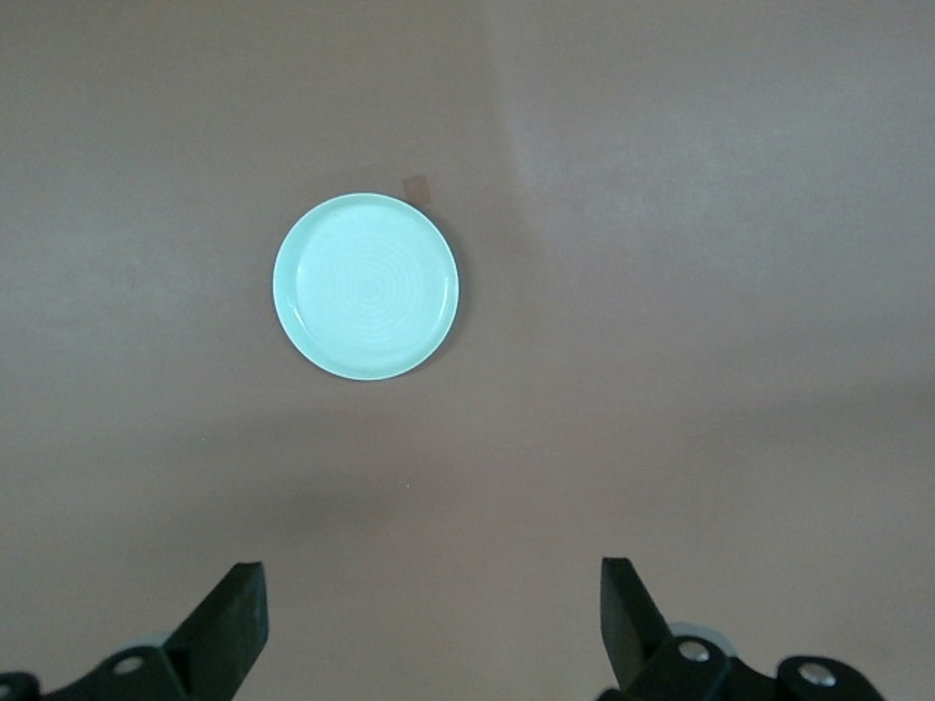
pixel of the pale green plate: column 365, row 286
